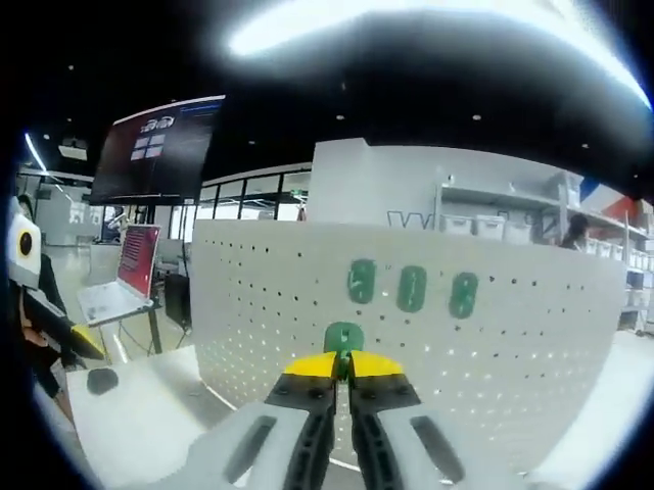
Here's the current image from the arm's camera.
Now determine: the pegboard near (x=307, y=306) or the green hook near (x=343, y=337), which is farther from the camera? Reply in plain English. Out of the pegboard near (x=307, y=306) and the green hook near (x=343, y=337), the one further from the camera is the pegboard.
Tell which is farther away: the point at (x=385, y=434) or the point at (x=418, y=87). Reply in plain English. Of the pair the point at (x=385, y=434) and the point at (x=418, y=87), the one farther out is the point at (x=418, y=87).
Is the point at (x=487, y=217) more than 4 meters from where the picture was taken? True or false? False
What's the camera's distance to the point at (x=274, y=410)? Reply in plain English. The distance between the lens and the point at (x=274, y=410) is 0.05 meters.
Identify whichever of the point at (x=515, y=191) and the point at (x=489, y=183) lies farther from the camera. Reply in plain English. Of the two, the point at (x=515, y=191) and the point at (x=489, y=183), the farther is the point at (x=489, y=183).
